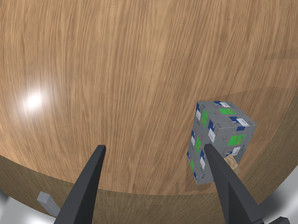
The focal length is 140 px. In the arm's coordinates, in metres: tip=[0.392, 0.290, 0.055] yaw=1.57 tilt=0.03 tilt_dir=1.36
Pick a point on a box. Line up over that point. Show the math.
Box: at (219, 132)
Spot straight below the gripper: (149, 90)
Offset right in the picture ≈ 0.104 m
Offset up in the picture ≈ -0.028 m
Picture right, in the arm's axes = (cos(yaw), sin(yaw)) = (cos(1.57), sin(1.57)) = (0.001, 1.000)
Picture up, in the arm's axes = (-sin(yaw), cos(yaw)) = (-1.000, 0.001)
Move = offset right · picture right + offset up · picture up = 0.104 · (0.001, 1.000) + (-0.028) · (-1.000, 0.001) = (0.028, 0.104) m
Goal = tip + move = (0.392, 0.290) + (0.028, 0.104) = (0.420, 0.394) m
Length of the move = √(0.028² + 0.104²) = 0.108 m
Already lined up (within 0.02 m)? 0.108 ≥ 0.02, so no
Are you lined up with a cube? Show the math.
Cube: at (233, 163)
Spot straight below the gripper: (149, 90)
Offset right in the picture ≈ 0.143 m
Offset up in the picture ≈ -0.083 m
Picture right, in the arm's axes = (cos(yaw), sin(yaw)) = (cos(1.57), sin(1.57)) = (0.001, 1.000)
Picture up, in the arm's axes = (-sin(yaw), cos(yaw)) = (-1.000, 0.001)
Move = offset right · picture right + offset up · picture up = 0.143 · (0.001, 1.000) + (-0.083) · (-1.000, 0.001) = (0.083, 0.143) m
Goal = tip + move = (0.392, 0.290) + (0.083, 0.143) = (0.475, 0.433) m
Length of the move = √(0.083² + 0.143²) = 0.165 m
Lined up (within 0.02 m)? 0.165 ≥ 0.02, so no
